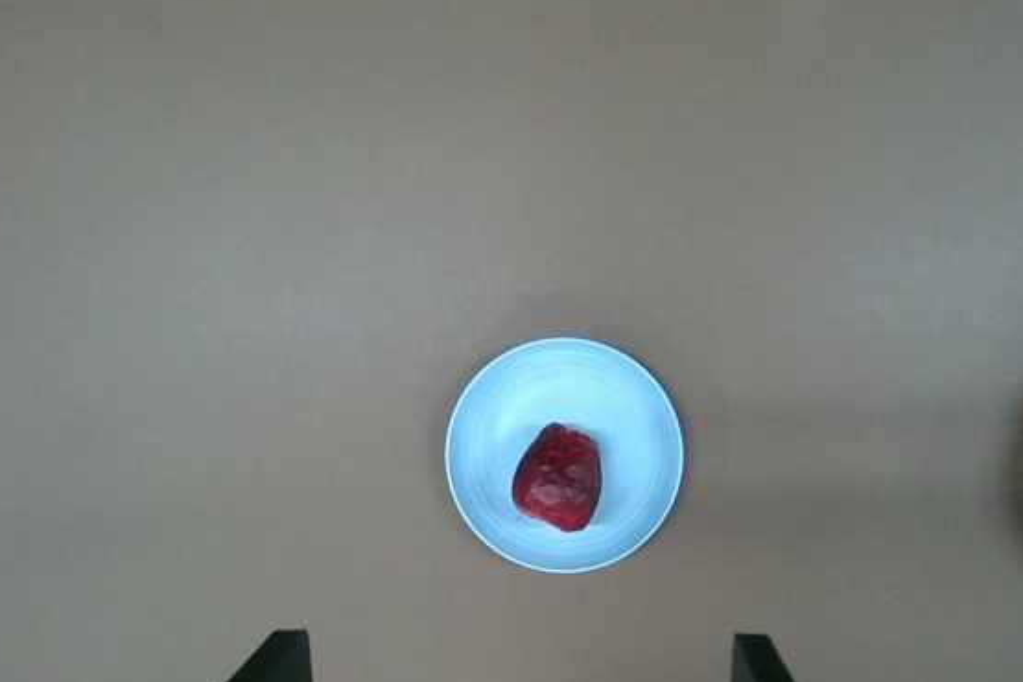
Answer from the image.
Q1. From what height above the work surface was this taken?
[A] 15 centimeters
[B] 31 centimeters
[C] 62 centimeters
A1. C

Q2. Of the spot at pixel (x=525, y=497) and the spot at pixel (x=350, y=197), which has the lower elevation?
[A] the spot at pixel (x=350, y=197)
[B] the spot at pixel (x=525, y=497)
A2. A

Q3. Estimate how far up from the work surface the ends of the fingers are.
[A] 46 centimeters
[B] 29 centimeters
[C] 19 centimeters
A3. A

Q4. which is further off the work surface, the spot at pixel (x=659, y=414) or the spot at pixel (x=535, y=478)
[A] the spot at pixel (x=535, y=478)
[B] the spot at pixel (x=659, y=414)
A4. A

